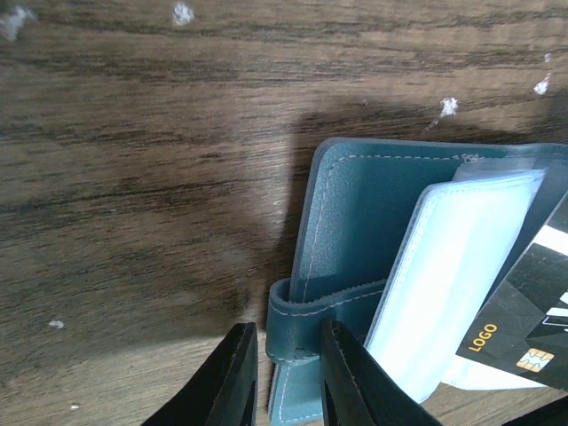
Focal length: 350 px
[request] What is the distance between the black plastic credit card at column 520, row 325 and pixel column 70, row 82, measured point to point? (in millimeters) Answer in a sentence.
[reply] Pixel column 70, row 82 lies at a distance from the black plastic credit card at column 520, row 325 of about 140mm.
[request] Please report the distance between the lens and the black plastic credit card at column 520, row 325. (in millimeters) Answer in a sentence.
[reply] The black plastic credit card at column 520, row 325 appears at a camera distance of 114mm.
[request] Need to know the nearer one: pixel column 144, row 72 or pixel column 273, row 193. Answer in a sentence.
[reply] Between pixel column 273, row 193 and pixel column 144, row 72, the nearer to the camera turns out to be pixel column 144, row 72.
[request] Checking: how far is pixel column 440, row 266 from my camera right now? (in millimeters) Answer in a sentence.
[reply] Pixel column 440, row 266 has a depth from the camera of 86mm.
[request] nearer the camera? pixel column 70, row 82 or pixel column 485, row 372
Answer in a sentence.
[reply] The nearer to the camera, of pixel column 70, row 82 and pixel column 485, row 372, is pixel column 70, row 82.
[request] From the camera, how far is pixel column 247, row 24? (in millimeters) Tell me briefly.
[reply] Pixel column 247, row 24 sits 67mm from the camera.
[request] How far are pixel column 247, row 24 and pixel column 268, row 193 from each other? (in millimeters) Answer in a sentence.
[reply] A string stretched from pixel column 247, row 24 to pixel column 268, row 193 would measure 36mm.
